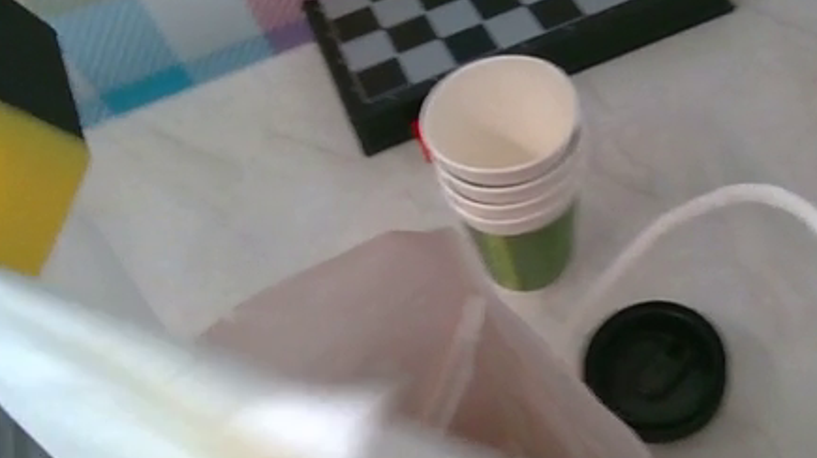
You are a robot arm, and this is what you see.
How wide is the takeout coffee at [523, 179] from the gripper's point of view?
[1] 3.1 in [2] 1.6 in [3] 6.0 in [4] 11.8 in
[1]
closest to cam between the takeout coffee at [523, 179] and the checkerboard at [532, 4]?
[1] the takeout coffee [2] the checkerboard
[1]
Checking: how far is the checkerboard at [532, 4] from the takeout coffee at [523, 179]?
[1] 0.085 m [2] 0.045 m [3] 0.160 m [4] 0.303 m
[4]
